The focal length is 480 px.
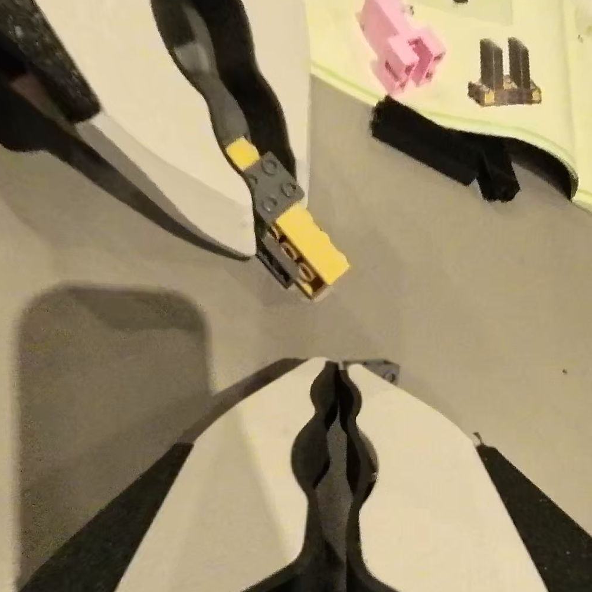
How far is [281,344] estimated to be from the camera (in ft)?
0.507

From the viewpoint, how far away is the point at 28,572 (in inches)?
4.12

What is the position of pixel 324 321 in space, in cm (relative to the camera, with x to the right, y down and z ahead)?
(1.1, 1.1, 16.4)

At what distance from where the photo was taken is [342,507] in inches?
5.29

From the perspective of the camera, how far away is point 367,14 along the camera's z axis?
0.762 ft

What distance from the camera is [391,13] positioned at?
8.81 inches

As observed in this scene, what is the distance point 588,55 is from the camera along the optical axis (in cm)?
30.5

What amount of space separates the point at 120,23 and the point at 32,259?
63mm

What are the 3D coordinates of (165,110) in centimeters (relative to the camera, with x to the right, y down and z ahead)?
(-2.9, -3.9, 12.5)

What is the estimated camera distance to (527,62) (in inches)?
9.85

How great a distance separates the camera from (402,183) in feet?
0.681

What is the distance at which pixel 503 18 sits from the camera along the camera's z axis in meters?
0.263

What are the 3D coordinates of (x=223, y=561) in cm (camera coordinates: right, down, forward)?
(-1.1, 4.0, 6.5)

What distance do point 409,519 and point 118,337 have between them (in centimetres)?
9.9
